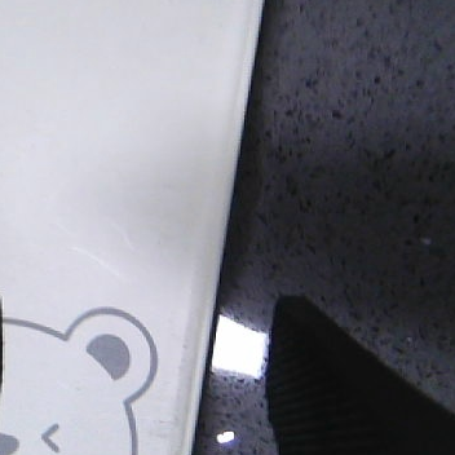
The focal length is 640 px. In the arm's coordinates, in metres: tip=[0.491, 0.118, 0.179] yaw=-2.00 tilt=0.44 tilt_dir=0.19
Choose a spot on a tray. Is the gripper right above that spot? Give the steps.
Tray: pixel (26, 63)
Where the gripper would land: (211, 268)
Offset right in the picture ≈ -0.073 m
Offset up in the picture ≈ 0.072 m
Picture right, in the arm's axes = (cos(yaw), sin(yaw)) = (cos(-2.00), sin(-2.00)) = (-0.416, -0.909)
Picture up, in the arm's axes = (-sin(yaw), cos(yaw)) = (0.909, -0.416)
Move = offset right × picture right + offset up × picture up = -0.073 × (-0.416, -0.909) + 0.072 × (0.909, -0.416) = (0.096, 0.036) m
Goal = tip + move = (0.491, 0.118) + (0.096, 0.036) = (0.587, 0.154) m
Length of the move = √(0.096² + 0.036²) = 0.103 m
Lined up (within 0.02 m)? 0.103 ≥ 0.02, so no
